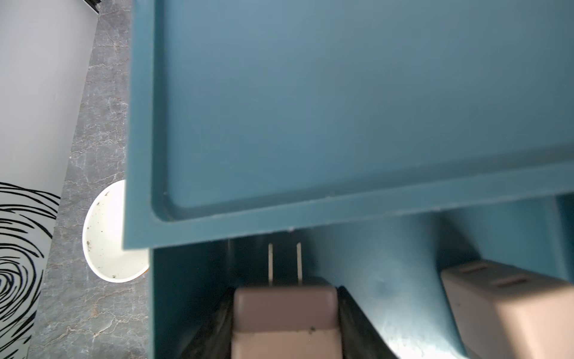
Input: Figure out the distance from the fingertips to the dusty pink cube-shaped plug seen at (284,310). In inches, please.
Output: Approximately 0.9 inches.
